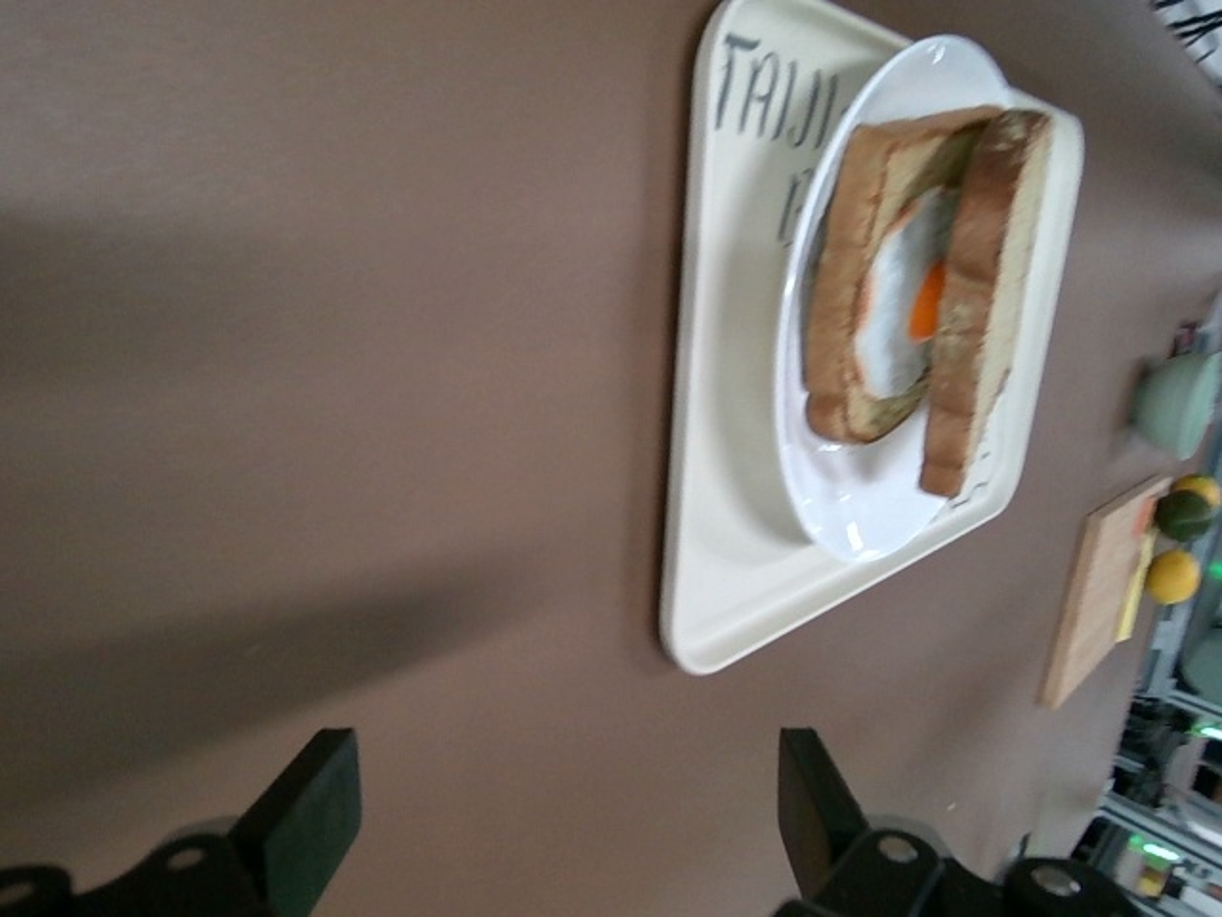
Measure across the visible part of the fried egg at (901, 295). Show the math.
True span ≈ 8.4 cm
Endpoints: (884, 395), (918, 198)
Apparent span = √((918 - 884)² + (395 - 198)²) = 200 px
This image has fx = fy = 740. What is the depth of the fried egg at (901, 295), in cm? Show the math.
Distance from the camera = focal length × true span / apparent span = 740 × 8.4 / 200 = 31.1 cm
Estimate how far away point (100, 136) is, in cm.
14.5
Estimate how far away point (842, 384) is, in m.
0.310
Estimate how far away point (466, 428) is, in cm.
22.0
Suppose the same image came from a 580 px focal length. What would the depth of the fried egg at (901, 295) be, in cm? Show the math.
Distance from the camera = focal length × true span / apparent span = 580 × 8.4 / 200 = 24.4 cm
